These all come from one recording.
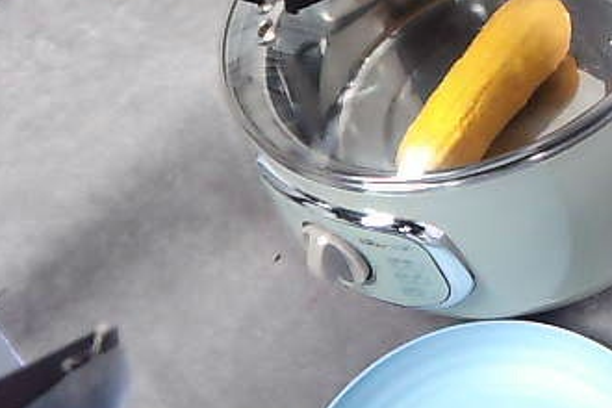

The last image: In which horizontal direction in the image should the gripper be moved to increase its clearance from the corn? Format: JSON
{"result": "left"}
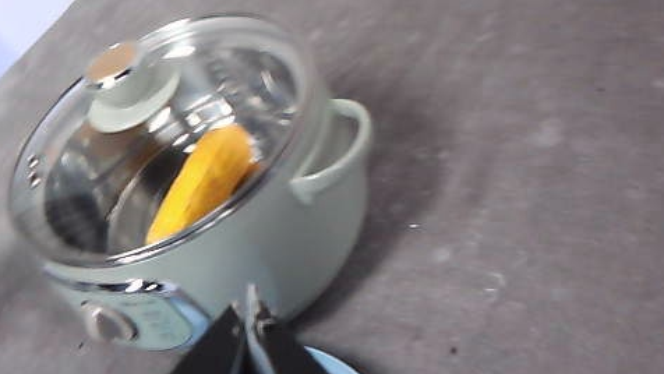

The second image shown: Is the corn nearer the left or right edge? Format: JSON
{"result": "left"}
